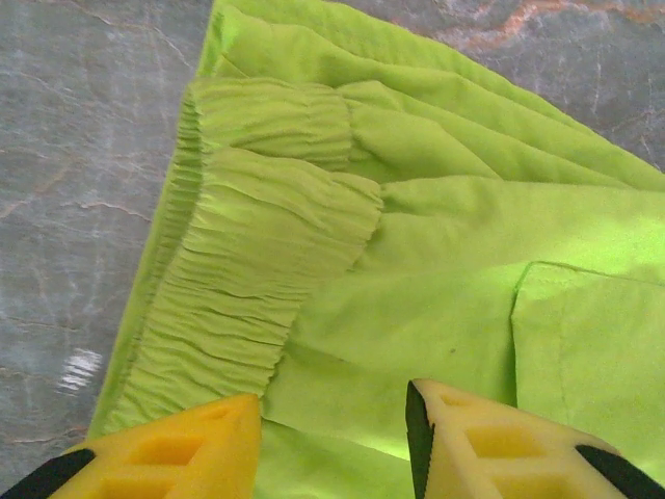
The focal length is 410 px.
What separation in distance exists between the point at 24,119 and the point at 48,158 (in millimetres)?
16

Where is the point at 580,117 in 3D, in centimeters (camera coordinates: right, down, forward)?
(11.9, -6.2, 19.0)

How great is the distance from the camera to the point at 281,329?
145mm

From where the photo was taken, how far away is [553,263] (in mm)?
163

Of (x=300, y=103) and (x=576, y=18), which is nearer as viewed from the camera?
(x=300, y=103)

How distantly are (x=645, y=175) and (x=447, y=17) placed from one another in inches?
4.39

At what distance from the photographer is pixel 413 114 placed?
0.165 m

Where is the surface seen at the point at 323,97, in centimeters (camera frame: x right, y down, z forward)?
(-0.1, -5.7, 15.2)

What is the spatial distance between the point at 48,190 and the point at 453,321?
0.168 m

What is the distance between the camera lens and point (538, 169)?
17.1 cm

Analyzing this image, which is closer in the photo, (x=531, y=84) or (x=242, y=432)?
(x=242, y=432)

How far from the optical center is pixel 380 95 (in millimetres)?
162

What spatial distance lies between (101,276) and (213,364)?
0.068 meters

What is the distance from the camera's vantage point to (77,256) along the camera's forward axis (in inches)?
6.53

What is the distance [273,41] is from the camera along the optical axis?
15.3cm

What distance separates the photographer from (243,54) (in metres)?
0.152

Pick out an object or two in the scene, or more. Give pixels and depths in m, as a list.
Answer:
- elastic waistband [260, 270]: 0.142 m

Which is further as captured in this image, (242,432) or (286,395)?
(286,395)
